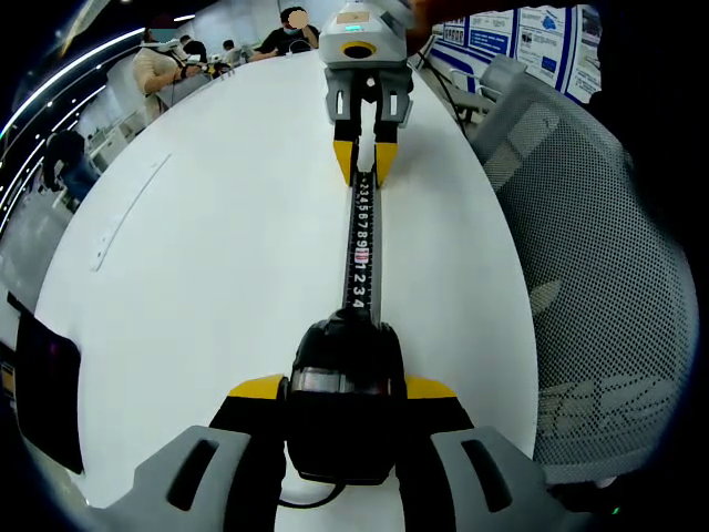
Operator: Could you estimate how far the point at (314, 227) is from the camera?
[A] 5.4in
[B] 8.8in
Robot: B
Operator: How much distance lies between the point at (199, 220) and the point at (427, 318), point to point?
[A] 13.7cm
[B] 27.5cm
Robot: B
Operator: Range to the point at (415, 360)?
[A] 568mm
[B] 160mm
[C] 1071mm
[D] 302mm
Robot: B
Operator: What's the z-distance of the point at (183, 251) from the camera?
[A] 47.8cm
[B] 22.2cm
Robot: B
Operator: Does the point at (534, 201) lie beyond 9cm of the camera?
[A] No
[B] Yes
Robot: B
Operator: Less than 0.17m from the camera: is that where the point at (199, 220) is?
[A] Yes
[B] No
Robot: B
